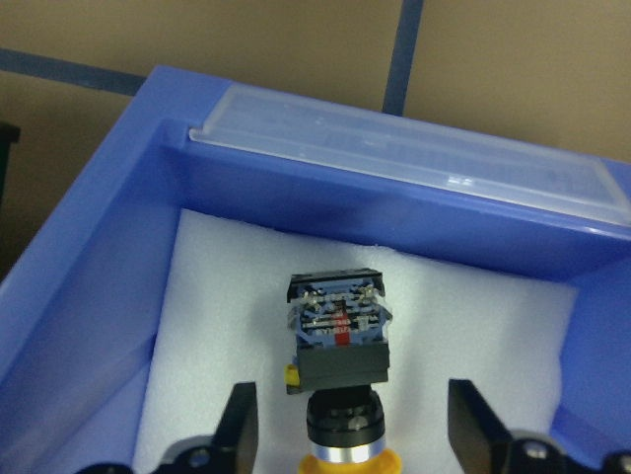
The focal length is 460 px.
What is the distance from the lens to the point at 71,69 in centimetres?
21.2

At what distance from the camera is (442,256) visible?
0.196 m

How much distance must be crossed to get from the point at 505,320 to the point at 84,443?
0.164 m

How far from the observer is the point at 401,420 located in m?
0.195

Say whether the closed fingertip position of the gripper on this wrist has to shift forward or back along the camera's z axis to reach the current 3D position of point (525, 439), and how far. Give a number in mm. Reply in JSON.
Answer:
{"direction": "back", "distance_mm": 49}

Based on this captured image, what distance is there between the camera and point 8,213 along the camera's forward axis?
21.1 centimetres

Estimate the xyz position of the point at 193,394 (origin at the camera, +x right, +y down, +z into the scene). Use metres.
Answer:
(-0.051, 0.064, 0.188)

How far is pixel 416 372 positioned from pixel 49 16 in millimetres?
231

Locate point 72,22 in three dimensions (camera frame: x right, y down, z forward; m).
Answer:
(-0.113, -0.099, 0.211)

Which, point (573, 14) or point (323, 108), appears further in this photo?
point (573, 14)

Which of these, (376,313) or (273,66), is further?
(273,66)

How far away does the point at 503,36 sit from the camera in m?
0.223

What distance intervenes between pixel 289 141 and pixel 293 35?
88 millimetres

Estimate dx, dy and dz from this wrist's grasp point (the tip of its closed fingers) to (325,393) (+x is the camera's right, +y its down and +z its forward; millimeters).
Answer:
(-9, 0, 8)

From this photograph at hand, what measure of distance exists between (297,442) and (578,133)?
198mm

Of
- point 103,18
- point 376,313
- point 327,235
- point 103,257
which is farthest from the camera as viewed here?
point 103,18

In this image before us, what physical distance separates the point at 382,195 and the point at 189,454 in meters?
0.098

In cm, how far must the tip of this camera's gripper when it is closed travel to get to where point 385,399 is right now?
4.0

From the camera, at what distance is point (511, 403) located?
198 mm

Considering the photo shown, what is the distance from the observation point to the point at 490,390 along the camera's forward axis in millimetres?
197

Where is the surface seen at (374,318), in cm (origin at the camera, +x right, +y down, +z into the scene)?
(2.0, 2.9, 16.3)

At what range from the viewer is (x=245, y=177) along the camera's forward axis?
16.0cm

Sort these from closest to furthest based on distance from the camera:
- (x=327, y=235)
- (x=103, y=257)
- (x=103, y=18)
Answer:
(x=103, y=257) → (x=327, y=235) → (x=103, y=18)

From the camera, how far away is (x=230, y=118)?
0.513ft

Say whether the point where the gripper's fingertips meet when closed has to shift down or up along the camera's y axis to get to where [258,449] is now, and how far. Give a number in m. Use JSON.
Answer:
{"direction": "down", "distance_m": 0.031}

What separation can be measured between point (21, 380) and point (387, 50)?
0.197m

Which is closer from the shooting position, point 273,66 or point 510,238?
point 510,238
